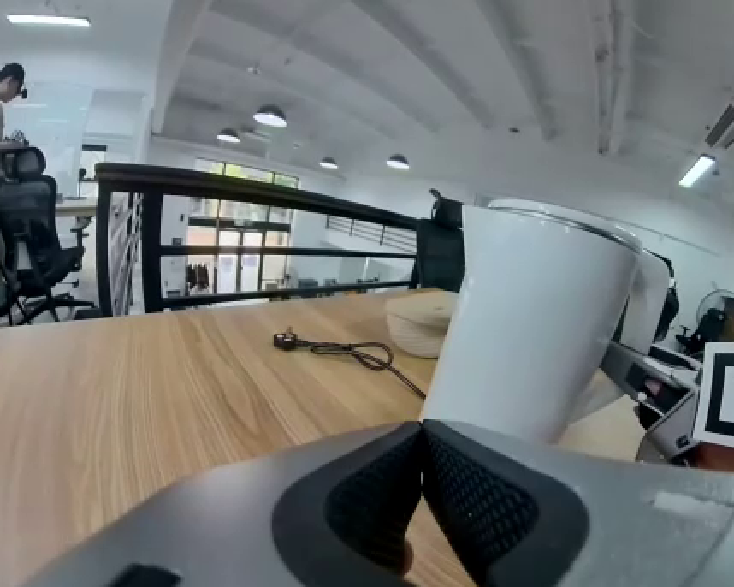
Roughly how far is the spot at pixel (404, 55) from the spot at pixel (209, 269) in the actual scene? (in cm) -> Around 659.3 cm.
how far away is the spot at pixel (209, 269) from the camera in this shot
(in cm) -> Roughly 664.7 cm.
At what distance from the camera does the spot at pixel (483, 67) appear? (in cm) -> I'd estimate 289.1 cm.
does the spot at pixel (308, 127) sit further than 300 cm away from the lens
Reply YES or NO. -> YES
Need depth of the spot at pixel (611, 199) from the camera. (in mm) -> Estimated at 3337 mm.
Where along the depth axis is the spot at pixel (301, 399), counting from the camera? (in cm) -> 32.3 cm, roughly.
